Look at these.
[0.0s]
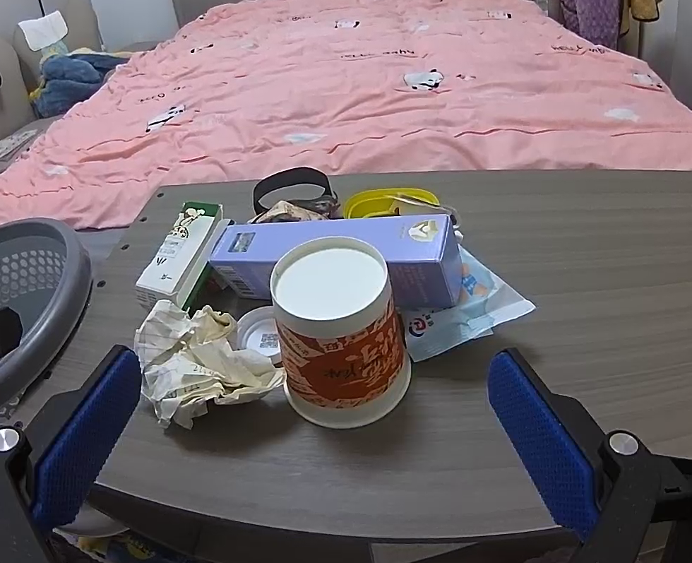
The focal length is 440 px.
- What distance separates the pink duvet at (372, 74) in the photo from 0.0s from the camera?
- About 858 mm.
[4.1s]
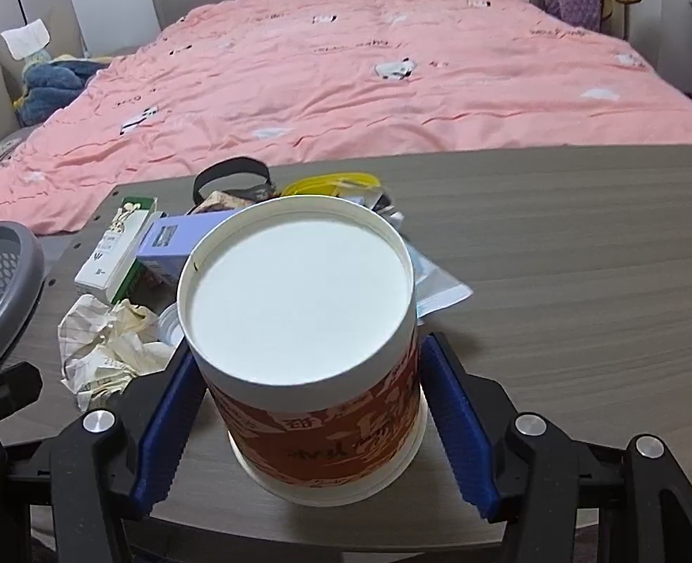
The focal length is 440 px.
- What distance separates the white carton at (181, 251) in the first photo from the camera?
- Close to 287 mm.
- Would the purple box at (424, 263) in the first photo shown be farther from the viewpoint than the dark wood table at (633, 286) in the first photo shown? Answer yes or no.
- No
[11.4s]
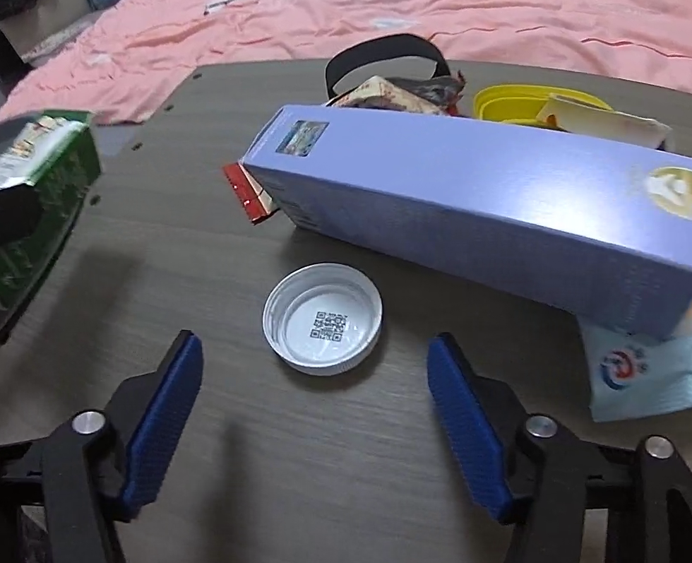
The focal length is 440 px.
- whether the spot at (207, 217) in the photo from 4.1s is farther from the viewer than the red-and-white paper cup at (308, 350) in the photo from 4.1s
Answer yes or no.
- Yes
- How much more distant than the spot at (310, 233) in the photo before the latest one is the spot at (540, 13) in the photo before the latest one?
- My estimate is 1031 mm.
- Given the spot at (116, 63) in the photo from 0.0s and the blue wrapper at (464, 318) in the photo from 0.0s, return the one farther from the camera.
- That would be the spot at (116, 63) in the photo from 0.0s.
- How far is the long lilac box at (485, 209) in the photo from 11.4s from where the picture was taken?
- 99 mm from the camera.
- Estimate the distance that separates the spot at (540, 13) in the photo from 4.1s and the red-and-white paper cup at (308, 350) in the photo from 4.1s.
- Somewhere around 1525 mm.
